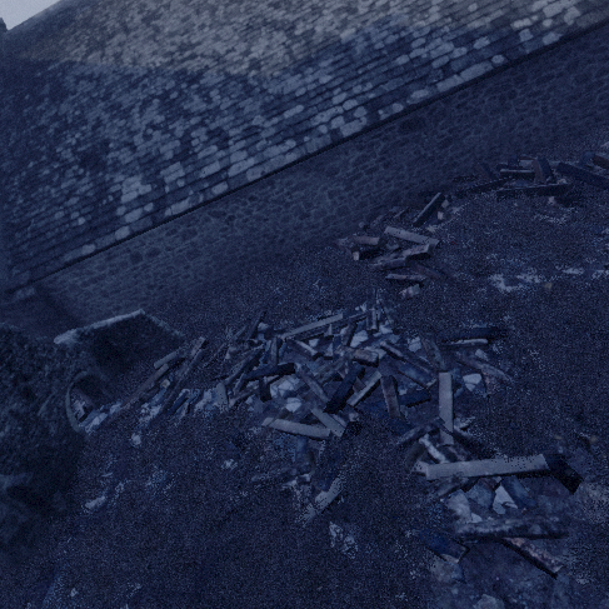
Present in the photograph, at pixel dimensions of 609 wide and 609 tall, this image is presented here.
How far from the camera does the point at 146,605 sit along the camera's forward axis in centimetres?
547

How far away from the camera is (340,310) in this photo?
9332 mm

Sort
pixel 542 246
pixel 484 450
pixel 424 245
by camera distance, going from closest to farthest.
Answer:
pixel 484 450
pixel 542 246
pixel 424 245

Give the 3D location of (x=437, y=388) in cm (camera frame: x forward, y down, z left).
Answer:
(681, 137, -216)

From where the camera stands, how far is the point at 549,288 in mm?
7040

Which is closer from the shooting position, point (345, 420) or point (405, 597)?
point (405, 597)

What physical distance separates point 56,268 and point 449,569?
1157 cm

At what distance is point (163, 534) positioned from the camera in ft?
20.7

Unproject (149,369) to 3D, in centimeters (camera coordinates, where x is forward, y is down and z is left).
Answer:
(991, 163, 394)

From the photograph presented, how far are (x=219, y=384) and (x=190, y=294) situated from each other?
14.8 feet

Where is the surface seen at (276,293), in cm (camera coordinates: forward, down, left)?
(1101, -32, 79)

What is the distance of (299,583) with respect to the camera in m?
5.04

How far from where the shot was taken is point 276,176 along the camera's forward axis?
1056 cm

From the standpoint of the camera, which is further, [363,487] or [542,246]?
[542,246]

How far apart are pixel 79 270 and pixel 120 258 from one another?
1334 mm

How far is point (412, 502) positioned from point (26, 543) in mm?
6526

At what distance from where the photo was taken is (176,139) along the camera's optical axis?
35.9 feet

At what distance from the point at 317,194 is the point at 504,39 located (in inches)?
221

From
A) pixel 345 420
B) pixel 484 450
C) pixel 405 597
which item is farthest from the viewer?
pixel 345 420

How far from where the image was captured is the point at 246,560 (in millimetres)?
5309

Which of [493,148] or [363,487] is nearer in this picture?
[363,487]

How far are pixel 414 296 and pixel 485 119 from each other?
18.6 feet

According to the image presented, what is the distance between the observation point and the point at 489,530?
490cm
